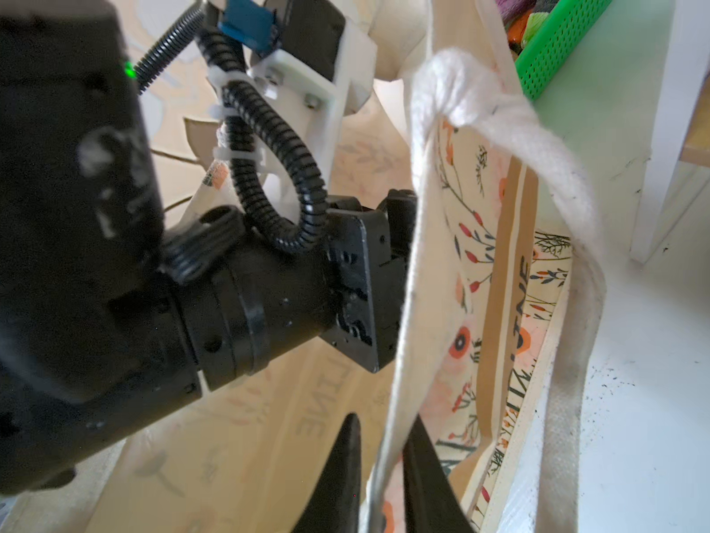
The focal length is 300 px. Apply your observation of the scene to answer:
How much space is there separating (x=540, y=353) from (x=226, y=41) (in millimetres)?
313

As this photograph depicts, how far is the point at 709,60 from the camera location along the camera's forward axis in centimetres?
8.6

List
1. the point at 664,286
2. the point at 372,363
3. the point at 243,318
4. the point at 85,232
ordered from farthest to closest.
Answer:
the point at 664,286 > the point at 372,363 > the point at 243,318 > the point at 85,232

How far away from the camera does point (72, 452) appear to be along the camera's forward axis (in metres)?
0.091

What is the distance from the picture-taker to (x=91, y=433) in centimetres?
9.2

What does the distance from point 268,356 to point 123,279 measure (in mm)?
55

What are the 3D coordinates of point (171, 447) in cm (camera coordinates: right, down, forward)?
(-11.6, 10.9, 20.6)

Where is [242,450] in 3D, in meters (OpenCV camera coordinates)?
(-0.085, 0.132, 0.242)

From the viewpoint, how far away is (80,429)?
3.53 inches

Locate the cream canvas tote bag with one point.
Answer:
(465, 276)

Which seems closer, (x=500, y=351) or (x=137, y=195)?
(x=137, y=195)

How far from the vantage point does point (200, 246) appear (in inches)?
3.79

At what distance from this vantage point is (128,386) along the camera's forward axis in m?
0.094

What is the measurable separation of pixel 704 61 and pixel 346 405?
0.316 metres

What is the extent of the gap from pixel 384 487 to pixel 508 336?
128mm

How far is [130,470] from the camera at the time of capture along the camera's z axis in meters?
0.190

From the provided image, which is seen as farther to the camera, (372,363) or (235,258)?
(372,363)

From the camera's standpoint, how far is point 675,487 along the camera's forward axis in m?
0.192
